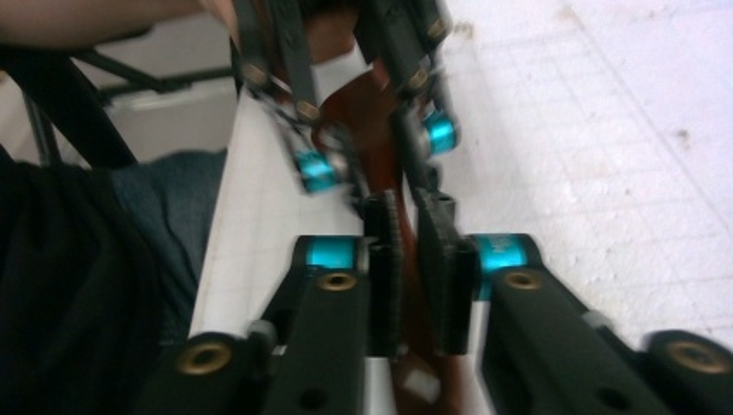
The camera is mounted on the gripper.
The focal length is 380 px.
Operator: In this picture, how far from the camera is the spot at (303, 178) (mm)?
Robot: Approximately 141 mm.
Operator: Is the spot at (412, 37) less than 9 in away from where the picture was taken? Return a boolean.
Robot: true
